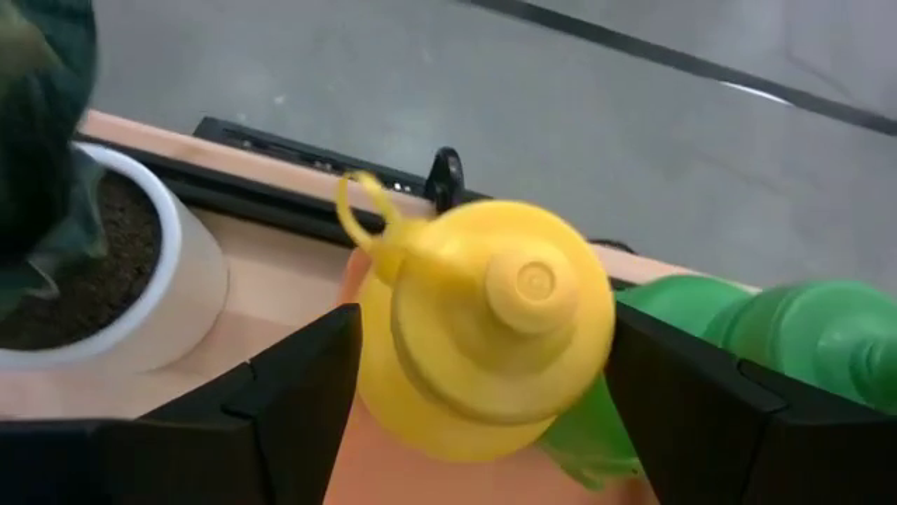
**Question:** If arms enter from the left and right edges of the photo and the nearer arm always does the grasp, should the left arm take the green bottle near (765, 337)?
**Answer:** No

**Question:** In 'from the camera, the green bottle near (765, 337) is on the ___ of the yellow squeeze bottle near (482, 330)', which option is correct, right or left?
**Answer:** Right

